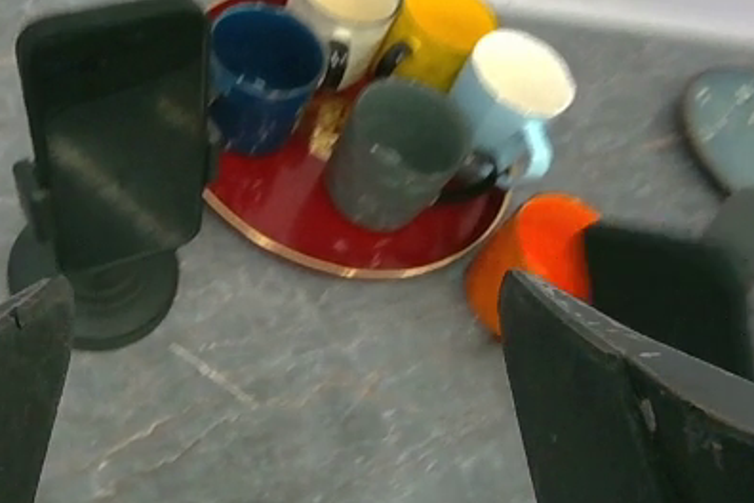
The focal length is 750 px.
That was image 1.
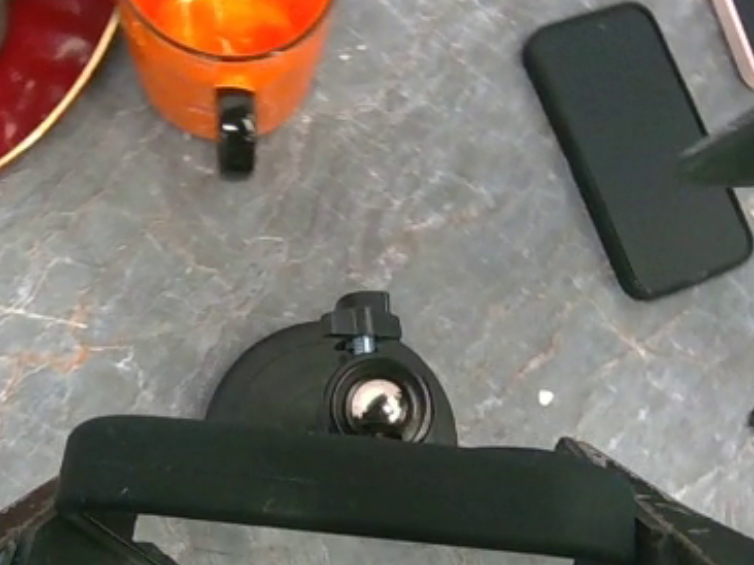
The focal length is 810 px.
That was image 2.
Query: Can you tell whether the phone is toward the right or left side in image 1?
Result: Left.
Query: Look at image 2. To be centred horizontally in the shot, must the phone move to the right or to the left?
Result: Left.
